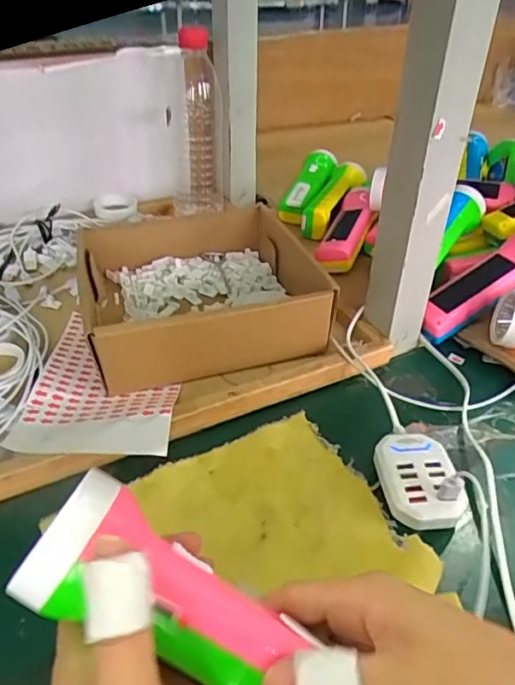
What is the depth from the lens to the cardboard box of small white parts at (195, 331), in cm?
53.7
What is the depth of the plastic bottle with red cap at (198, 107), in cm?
67.3
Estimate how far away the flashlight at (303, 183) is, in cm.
77.8
